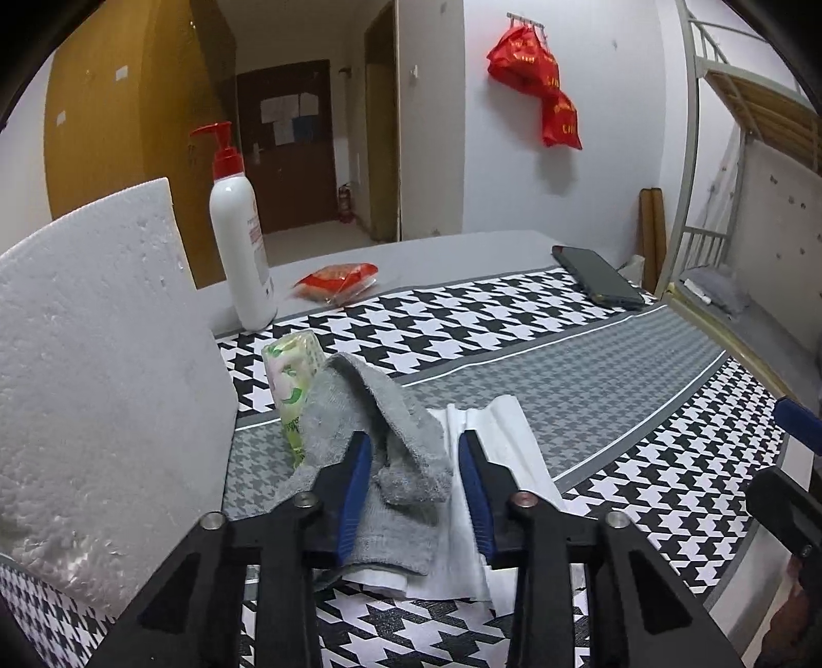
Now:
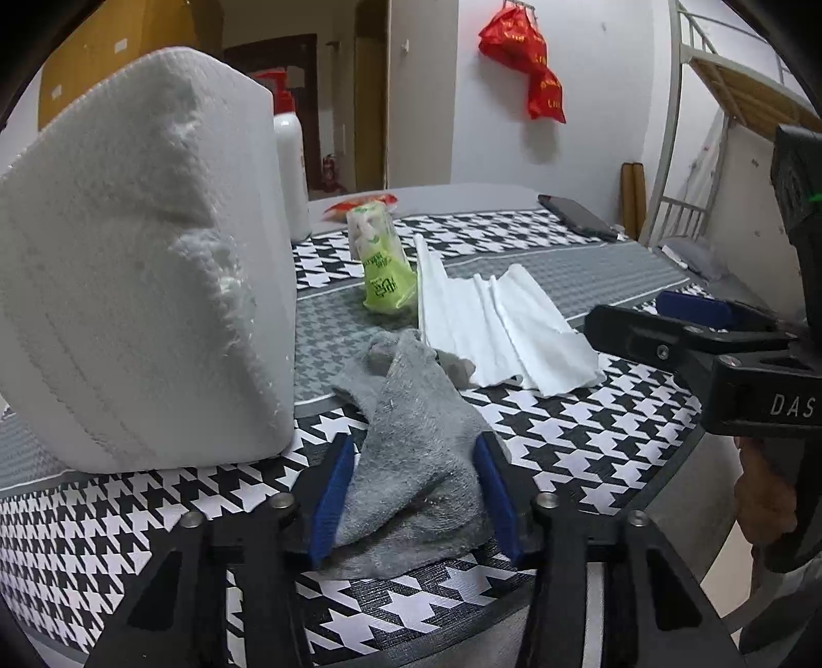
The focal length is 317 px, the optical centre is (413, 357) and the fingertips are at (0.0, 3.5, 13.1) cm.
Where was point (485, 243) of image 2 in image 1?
[478, 336]
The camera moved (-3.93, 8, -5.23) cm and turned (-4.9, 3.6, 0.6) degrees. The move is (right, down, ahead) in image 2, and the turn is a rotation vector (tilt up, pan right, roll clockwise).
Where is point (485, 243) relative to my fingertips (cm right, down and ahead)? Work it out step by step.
Same point in image 1: (478, 336)
Lens distortion: too large to triangulate
Depth by eye ≈ 31.7 cm
Right of the camera ≈ 7.7 cm
Down from the camera ≈ -12.1 cm
From the fingertips = (right, down, depth) − fingertips = (7.7, -12.1, 31.7) − (0.0, 3.5, 13.1) = (7.7, -15.6, 18.6) cm
Between the fingers? no
